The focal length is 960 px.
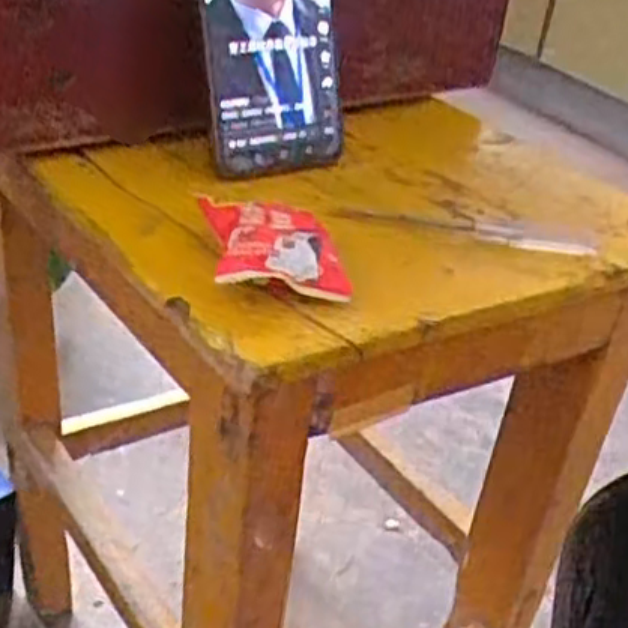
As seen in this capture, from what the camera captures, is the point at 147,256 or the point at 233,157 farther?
the point at 233,157

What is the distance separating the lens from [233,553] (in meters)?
0.41

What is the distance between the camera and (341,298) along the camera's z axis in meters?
0.37

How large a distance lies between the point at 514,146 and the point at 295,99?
0.489 ft

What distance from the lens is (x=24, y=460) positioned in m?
0.71

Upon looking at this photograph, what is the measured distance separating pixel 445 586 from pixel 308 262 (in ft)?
2.17

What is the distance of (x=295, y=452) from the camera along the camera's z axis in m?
0.39

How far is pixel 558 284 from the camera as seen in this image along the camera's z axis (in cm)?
41.9

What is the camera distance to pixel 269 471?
0.39 m

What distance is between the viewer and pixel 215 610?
0.43 m

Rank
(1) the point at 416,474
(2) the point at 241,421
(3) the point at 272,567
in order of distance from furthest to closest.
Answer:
(1) the point at 416,474 > (3) the point at 272,567 > (2) the point at 241,421

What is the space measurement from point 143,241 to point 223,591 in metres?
0.16

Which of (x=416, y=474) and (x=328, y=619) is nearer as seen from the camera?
(x=328, y=619)

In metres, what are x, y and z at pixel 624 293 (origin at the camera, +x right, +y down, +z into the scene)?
(0.146, -0.009, 0.461)

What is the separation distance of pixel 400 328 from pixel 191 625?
0.20 metres

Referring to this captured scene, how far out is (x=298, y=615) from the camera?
88.0 cm

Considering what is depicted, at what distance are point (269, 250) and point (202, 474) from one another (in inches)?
4.44

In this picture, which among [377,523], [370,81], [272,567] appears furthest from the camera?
[377,523]

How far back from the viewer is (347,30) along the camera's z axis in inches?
22.64

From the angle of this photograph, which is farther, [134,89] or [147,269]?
[134,89]

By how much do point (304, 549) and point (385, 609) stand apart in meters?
0.12

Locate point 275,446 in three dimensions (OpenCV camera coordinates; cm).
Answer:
(-1.5, 5.3, 37.9)

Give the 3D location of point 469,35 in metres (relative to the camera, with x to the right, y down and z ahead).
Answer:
(0.099, -0.177, 0.631)
